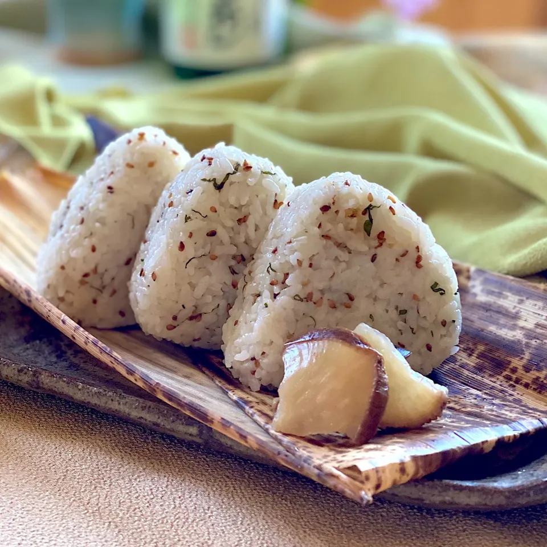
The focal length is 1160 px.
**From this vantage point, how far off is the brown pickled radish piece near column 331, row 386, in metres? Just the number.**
0.31

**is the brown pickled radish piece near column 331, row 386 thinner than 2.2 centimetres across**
No

